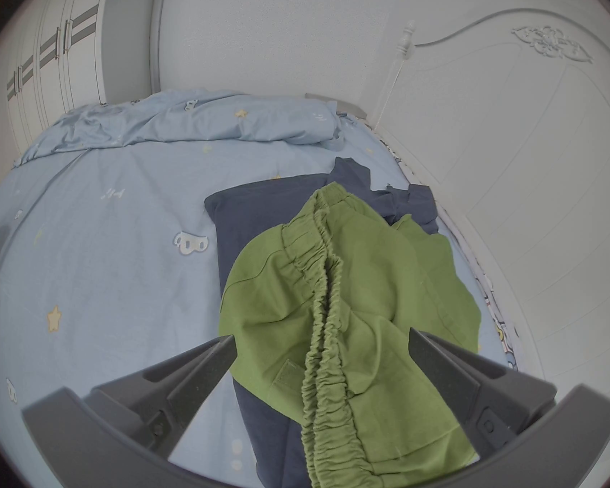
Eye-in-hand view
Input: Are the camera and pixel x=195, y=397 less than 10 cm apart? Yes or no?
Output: Yes
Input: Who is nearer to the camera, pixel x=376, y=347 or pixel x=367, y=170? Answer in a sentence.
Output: Pixel x=376, y=347 is nearer the lens.
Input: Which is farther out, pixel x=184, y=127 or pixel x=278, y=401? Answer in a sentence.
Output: The more distant is pixel x=184, y=127.
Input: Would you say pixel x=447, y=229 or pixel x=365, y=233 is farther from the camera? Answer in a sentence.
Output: Pixel x=447, y=229 lies farther out.
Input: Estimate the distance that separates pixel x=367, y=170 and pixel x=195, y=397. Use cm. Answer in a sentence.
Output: They're about 51.1 cm apart.
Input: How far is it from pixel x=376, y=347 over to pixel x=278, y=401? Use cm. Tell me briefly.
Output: roughly 7.9 cm
